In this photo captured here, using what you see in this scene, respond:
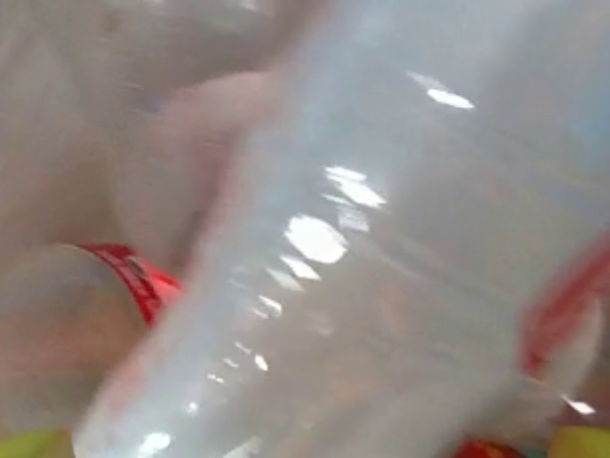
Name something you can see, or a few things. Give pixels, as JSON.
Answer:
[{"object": "red-banded bottle", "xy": [455, 194]}]

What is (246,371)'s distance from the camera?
11.1cm

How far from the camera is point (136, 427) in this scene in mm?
116

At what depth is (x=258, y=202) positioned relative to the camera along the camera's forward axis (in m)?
0.11

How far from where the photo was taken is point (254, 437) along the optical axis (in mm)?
114

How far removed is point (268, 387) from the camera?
11.2 centimetres

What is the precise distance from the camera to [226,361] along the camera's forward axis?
0.11 m
